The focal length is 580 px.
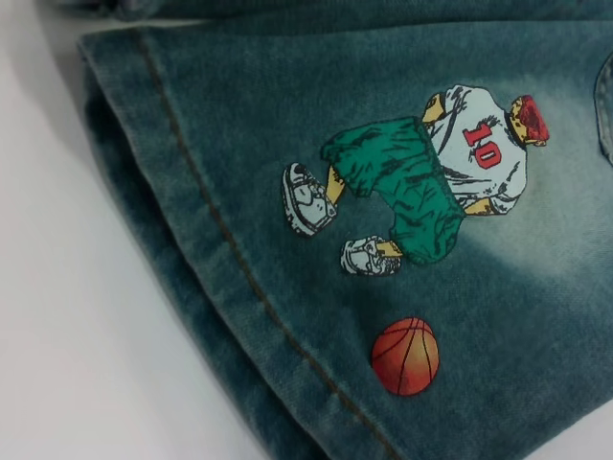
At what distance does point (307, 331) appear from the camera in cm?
18.3

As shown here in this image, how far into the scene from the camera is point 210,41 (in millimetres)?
180

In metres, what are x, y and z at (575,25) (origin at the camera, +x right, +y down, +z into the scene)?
(0.136, -0.103, 0.290)

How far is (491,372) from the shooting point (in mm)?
217

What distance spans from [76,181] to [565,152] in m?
0.234

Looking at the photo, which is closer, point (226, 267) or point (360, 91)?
point (226, 267)

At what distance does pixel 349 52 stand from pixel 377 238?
67 mm

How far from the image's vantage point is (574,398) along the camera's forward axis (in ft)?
0.780

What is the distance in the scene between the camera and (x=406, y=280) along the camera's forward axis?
0.207m

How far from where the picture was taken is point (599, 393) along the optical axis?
9.74 inches

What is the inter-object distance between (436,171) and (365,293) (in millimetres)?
70

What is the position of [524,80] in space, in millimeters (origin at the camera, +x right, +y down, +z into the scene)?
(108, -74, 283)

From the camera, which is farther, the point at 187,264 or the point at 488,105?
the point at 488,105

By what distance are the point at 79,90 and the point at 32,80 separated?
0.013 metres

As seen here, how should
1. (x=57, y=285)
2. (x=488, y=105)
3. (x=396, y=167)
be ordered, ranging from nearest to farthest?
(x=57, y=285) → (x=396, y=167) → (x=488, y=105)

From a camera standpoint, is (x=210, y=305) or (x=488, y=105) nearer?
(x=210, y=305)

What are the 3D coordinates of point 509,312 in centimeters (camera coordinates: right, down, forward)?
(8.3, 3.1, 23.3)

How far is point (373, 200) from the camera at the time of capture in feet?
0.693

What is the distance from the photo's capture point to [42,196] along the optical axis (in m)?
0.160

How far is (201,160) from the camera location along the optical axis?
0.178m

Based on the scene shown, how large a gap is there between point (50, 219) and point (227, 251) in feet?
0.163

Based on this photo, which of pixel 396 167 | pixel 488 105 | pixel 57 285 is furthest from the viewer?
pixel 488 105

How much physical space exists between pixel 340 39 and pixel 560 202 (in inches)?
5.61
